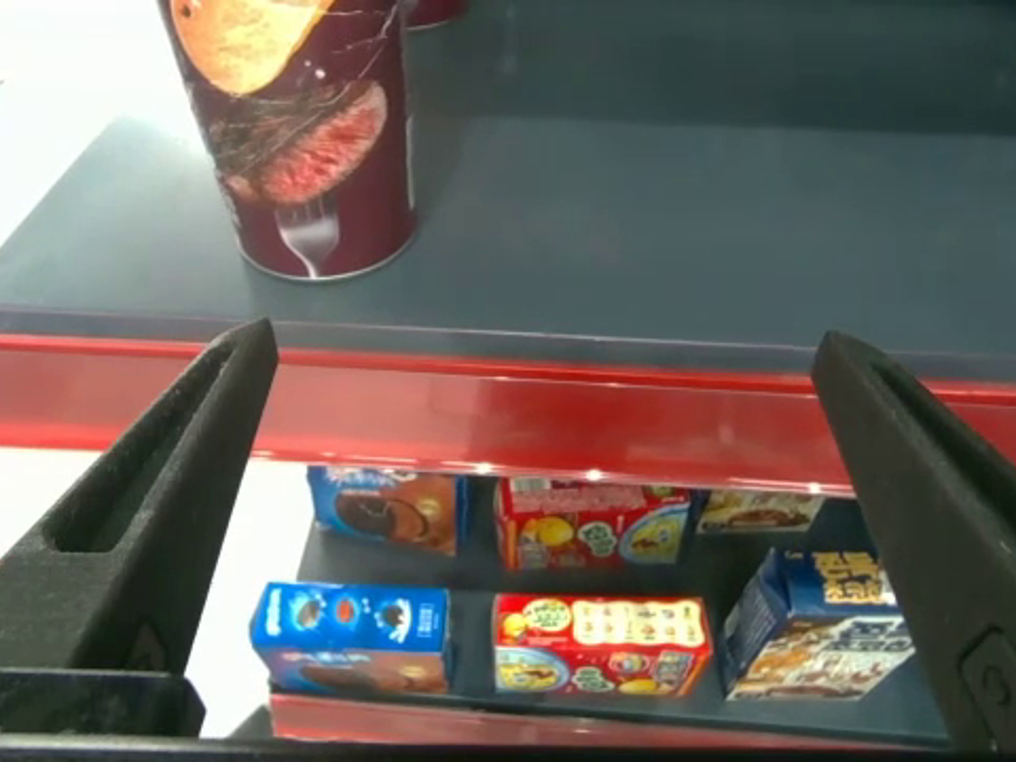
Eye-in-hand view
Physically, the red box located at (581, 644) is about 13.1 centimetres in length.
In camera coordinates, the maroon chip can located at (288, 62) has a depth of 17.5 centimetres.
